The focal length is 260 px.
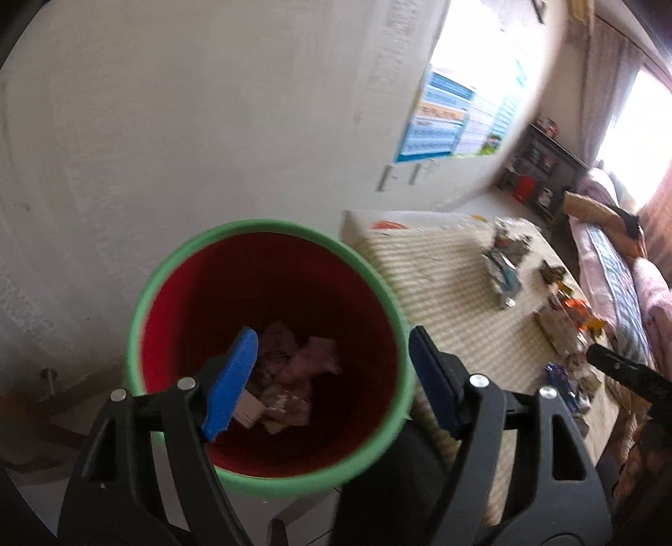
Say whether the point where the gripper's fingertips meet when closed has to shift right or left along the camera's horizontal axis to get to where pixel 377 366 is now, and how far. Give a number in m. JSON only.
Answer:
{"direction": "right", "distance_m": 0.044}

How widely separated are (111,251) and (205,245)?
23.3cm

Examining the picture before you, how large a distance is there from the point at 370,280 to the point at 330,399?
0.169 meters

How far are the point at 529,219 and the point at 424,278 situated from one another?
2.202 metres

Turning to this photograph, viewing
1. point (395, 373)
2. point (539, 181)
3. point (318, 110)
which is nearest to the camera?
point (395, 373)

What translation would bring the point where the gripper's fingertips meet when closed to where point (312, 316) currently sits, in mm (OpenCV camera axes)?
(-28, 37, 212)

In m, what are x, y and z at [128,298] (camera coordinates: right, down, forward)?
(-0.388, 0.067, 0.372)

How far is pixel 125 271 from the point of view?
1.104 ft

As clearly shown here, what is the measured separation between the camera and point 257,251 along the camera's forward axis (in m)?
0.273

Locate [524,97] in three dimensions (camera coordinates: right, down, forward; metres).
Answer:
(1.208, -1.054, 1.040)

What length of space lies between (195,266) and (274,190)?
0.273 m

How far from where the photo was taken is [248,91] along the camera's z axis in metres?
0.293

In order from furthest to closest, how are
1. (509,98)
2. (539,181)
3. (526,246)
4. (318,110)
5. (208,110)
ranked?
(539,181)
(509,98)
(318,110)
(526,246)
(208,110)

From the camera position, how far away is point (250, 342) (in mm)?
103

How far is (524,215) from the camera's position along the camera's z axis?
1764 millimetres

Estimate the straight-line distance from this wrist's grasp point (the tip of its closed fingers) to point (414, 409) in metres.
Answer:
0.146

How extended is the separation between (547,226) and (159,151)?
2.729 metres

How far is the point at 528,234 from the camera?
0.488 metres

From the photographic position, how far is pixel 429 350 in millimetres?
90

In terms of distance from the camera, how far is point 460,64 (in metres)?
0.515

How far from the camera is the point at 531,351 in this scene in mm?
260

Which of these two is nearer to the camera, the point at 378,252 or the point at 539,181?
the point at 378,252

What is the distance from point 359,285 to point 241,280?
0.140 m

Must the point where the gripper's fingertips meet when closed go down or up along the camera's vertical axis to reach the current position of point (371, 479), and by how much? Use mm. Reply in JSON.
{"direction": "down", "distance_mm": 138}

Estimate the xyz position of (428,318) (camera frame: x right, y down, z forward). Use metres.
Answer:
(0.102, 0.060, 0.263)

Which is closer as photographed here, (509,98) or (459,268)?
(459,268)

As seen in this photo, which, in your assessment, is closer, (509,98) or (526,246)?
(526,246)
